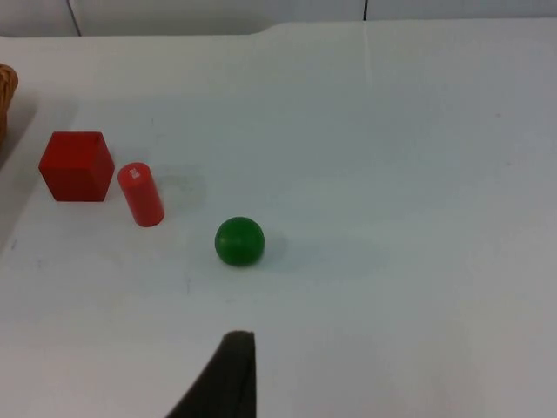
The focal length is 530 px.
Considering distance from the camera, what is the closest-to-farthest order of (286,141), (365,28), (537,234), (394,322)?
1. (394,322)
2. (537,234)
3. (286,141)
4. (365,28)

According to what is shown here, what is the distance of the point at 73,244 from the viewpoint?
0.491 meters

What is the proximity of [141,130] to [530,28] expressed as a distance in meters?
0.511

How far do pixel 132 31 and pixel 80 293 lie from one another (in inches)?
17.15

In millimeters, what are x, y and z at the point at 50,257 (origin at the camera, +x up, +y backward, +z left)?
(-30, -482, 205)

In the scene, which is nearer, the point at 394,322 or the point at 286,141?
the point at 394,322

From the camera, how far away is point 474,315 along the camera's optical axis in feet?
1.409

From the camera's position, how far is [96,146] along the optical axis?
50.6 cm

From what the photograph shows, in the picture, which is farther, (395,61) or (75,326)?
(395,61)

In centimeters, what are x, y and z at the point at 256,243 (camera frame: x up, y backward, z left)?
(-1.7, -45.1, 1.8)

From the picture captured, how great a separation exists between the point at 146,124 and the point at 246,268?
0.767ft

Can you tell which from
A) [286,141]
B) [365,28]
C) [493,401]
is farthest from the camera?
[365,28]

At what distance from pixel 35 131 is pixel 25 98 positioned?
0.218ft

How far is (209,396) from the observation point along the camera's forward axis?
0.086 meters

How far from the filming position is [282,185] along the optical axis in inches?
20.83

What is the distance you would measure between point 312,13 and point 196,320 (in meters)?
0.472

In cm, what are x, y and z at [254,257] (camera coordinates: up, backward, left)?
(-2.9, -45.5, 2.0)

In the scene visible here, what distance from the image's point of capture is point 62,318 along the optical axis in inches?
17.38

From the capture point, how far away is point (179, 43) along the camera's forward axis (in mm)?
698

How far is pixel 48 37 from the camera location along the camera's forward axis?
71.8 cm

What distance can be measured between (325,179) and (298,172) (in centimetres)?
2.8

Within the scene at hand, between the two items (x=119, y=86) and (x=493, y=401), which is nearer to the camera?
(x=493, y=401)

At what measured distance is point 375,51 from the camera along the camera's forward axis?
0.672m
